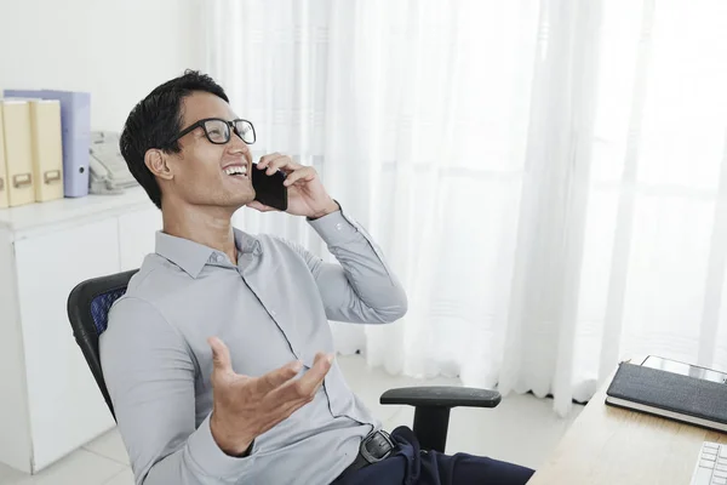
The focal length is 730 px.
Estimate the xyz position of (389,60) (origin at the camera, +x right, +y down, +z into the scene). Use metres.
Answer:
(0.11, -0.74, 2.96)

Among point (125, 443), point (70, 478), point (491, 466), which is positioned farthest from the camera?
point (70, 478)

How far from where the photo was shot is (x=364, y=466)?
1.44m

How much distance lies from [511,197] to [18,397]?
1873mm

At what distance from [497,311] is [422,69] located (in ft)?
3.32

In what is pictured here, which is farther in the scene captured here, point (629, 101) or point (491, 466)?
point (629, 101)

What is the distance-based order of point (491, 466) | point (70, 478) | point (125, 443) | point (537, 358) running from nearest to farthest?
1. point (125, 443)
2. point (491, 466)
3. point (70, 478)
4. point (537, 358)

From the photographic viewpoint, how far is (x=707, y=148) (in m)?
2.54

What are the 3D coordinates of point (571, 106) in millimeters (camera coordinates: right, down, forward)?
(753, -494, 2660)

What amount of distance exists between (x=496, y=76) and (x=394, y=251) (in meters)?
0.82

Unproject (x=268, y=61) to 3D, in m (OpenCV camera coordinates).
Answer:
(-0.41, -0.78, 3.15)

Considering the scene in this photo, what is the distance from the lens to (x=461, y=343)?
123 inches

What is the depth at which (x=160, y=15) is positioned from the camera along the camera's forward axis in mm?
3115

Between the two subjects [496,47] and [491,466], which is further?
[496,47]

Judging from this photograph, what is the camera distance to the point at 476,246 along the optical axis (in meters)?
2.99

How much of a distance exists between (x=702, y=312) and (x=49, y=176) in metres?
2.32

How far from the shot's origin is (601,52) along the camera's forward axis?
2.55m

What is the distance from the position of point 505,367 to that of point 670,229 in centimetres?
82

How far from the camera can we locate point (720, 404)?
4.45 feet

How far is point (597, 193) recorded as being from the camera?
2732 millimetres

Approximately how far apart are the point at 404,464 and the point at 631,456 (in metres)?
0.44

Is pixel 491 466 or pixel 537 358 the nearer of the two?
pixel 491 466

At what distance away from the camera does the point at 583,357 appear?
291 centimetres
